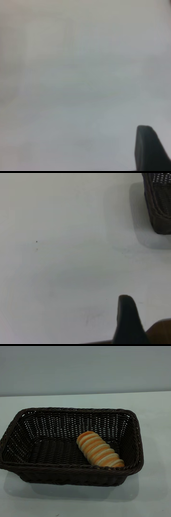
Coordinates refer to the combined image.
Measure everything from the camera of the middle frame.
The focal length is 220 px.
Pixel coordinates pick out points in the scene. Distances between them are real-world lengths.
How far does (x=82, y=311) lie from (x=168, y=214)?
0.30 metres

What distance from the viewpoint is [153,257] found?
1.555 feet

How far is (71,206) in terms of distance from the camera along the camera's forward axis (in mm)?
545

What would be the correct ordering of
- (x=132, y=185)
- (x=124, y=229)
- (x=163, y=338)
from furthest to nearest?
(x=132, y=185) > (x=124, y=229) > (x=163, y=338)

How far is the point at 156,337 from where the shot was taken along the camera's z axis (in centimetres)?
39.8

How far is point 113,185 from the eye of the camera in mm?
575

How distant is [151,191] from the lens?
1.421 ft

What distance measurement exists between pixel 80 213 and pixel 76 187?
0.282ft

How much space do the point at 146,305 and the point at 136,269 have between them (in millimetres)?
79

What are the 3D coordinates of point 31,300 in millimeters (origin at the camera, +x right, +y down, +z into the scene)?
(-107, 84, 433)

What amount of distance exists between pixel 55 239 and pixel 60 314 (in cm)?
17.1

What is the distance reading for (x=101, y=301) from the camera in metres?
0.43

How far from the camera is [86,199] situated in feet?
1.82

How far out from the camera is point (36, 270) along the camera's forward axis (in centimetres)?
46.3

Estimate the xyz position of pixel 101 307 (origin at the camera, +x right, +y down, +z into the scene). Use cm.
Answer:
(3.2, 9.6, 42.4)

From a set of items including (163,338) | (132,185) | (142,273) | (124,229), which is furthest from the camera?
(132,185)

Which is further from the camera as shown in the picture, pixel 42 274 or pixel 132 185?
pixel 132 185

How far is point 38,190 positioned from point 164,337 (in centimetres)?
44.4

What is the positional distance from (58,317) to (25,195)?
32.4cm

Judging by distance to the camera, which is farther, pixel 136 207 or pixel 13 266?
pixel 136 207

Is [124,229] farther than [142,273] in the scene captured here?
Yes

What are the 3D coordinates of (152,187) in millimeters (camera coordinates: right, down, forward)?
(132, -142, 438)

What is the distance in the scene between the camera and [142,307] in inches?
16.67
